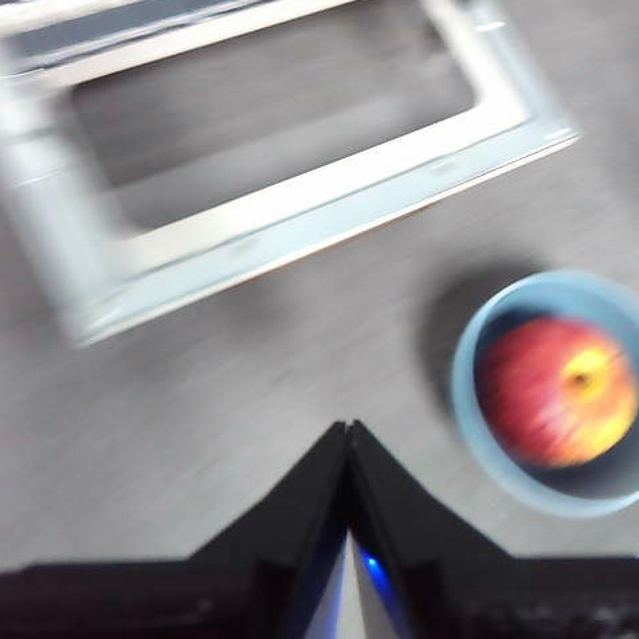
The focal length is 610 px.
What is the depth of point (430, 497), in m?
0.096
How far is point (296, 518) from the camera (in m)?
0.089
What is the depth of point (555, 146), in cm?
35.1
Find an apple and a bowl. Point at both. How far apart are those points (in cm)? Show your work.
Apple: at (556, 377), depth ≈ 29.3 cm
Bowl: at (603, 485), depth ≈ 31.1 cm
Gap in the image plane ≈ 6.4 cm
Depth gap = 31.1 - 29.3 = 1.8 cm
Distance = √(gap in the image plane² + depth gap²) = √(6.4² + 1.8²) = 6.6 cm
